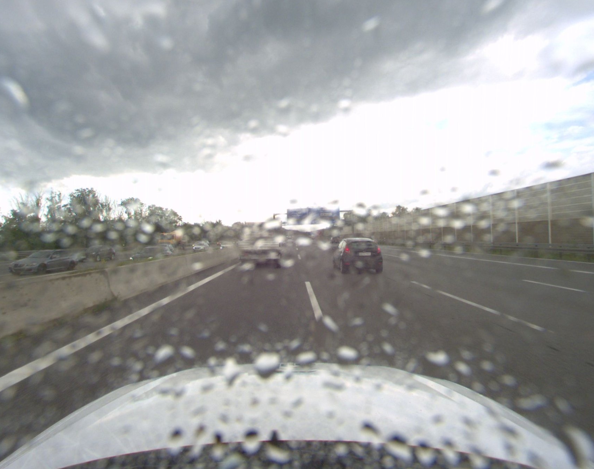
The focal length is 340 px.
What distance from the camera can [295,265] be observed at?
18435 mm

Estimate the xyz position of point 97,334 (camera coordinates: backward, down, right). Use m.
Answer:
(-5.35, 1.61, -3.26)

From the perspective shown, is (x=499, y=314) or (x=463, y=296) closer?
(x=499, y=314)

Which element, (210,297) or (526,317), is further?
(210,297)

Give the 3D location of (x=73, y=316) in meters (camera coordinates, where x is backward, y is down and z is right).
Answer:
(-6.43, 1.59, -4.39)

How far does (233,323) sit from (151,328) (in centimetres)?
139

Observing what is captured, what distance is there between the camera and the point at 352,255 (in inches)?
485

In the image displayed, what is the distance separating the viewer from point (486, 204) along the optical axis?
37430 mm

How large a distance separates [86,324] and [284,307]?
12.6 feet

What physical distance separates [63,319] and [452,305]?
7876 millimetres

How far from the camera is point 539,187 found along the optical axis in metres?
29.5

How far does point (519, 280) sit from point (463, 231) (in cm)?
3348

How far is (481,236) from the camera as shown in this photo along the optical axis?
38.3 metres

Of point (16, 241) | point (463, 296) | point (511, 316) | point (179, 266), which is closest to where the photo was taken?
point (511, 316)

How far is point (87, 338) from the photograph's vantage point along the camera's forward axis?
16.8ft

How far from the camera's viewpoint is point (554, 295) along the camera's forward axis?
865 cm

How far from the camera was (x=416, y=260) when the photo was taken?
69.6 feet

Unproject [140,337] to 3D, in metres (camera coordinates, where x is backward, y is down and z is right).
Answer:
(-5.27, 1.61, -2.50)

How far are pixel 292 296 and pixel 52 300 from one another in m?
5.18

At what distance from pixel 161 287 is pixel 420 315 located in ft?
25.3

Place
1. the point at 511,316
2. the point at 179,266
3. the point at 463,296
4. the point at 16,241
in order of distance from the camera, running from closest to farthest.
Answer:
1. the point at 511,316
2. the point at 463,296
3. the point at 179,266
4. the point at 16,241

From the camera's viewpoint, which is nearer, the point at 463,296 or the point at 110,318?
the point at 110,318

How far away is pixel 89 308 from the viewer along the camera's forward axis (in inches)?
274
